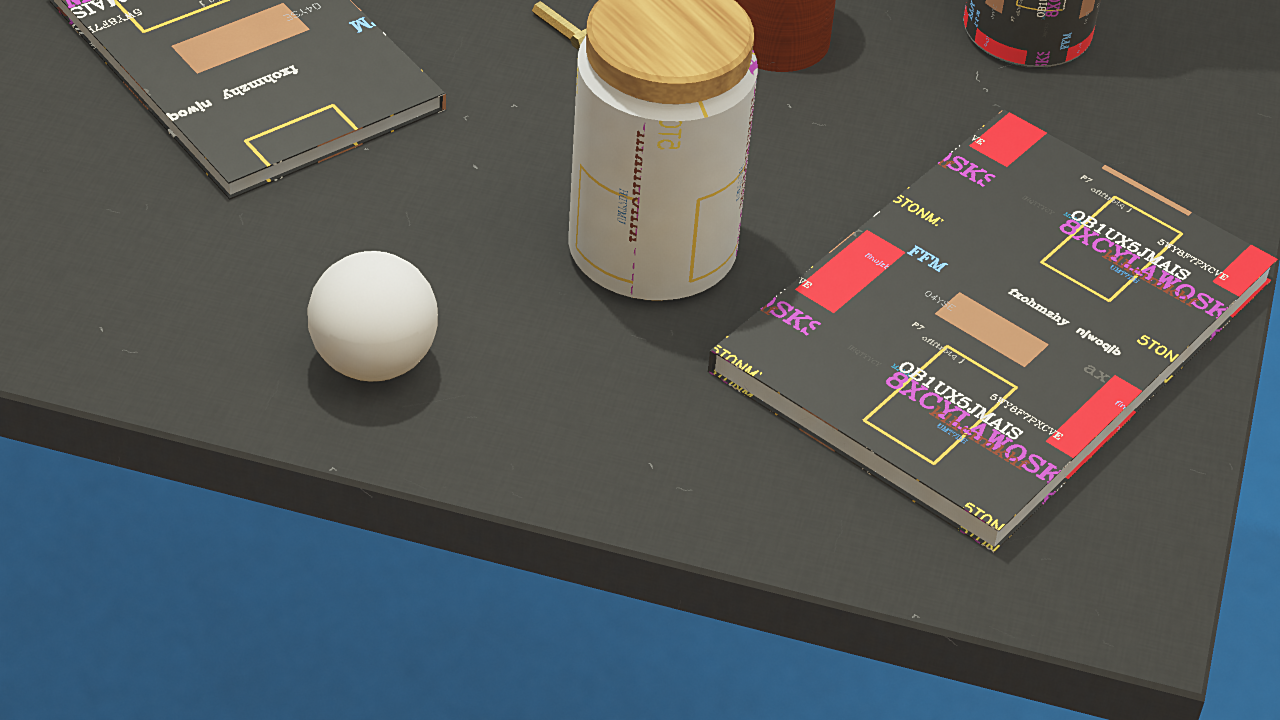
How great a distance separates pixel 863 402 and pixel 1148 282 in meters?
0.159

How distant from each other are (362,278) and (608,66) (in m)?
0.138

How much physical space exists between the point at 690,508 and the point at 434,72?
0.306 metres

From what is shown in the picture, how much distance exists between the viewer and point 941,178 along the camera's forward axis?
1285mm

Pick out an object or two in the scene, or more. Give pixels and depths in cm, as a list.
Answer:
- jar (661,144): 116.2 cm
- ball (372,316): 115.0 cm

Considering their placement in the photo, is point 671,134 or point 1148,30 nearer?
point 671,134

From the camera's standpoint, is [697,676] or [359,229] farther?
[697,676]

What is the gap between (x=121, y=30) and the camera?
1333 mm

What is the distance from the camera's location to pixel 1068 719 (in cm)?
219.6

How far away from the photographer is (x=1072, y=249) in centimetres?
125.5

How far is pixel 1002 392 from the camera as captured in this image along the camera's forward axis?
118.7cm

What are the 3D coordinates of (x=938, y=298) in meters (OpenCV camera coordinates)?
(0.135, -0.028, 1.227)

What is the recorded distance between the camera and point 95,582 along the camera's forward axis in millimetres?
2238

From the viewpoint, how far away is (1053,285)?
1.237 m

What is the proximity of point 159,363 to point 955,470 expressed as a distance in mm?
349

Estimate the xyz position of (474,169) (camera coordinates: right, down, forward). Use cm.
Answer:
(-7.9, -9.0, 129.2)

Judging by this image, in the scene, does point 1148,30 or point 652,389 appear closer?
point 652,389

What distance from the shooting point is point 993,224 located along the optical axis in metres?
1.264
